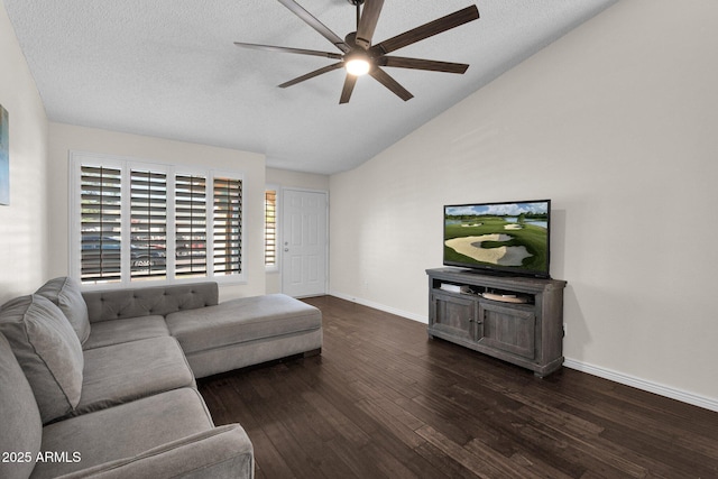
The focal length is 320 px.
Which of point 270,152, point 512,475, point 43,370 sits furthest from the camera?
point 270,152

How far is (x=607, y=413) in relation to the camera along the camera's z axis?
2.24m

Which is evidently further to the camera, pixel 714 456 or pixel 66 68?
pixel 66 68

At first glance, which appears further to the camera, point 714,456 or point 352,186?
point 352,186

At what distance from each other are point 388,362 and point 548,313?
4.95 ft

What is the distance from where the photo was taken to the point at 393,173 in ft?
16.3

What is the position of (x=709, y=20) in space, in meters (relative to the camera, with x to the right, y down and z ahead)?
(2.55, -1.59, 2.32)

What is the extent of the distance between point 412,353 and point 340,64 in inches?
107

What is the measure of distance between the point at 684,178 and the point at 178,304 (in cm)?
450

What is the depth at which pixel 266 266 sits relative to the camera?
18.6 ft

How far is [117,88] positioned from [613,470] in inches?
179

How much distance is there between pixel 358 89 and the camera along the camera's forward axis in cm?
337

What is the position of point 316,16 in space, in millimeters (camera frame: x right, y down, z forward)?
(-315, -1674, 2391)

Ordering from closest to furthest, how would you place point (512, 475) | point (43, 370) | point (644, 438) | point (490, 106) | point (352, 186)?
point (43, 370) → point (512, 475) → point (644, 438) → point (490, 106) → point (352, 186)

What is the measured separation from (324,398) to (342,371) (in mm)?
474

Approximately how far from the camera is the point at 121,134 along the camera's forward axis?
3.70 m

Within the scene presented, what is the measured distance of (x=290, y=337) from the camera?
3.01 metres

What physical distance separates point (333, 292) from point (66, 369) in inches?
196

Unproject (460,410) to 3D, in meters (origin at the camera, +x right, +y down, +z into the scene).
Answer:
(0.72, 1.20, 2.25)

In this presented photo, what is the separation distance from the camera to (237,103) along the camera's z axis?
337cm

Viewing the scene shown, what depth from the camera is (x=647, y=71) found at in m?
2.58

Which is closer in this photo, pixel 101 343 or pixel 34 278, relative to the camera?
pixel 101 343

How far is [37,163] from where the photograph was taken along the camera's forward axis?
2.82 meters
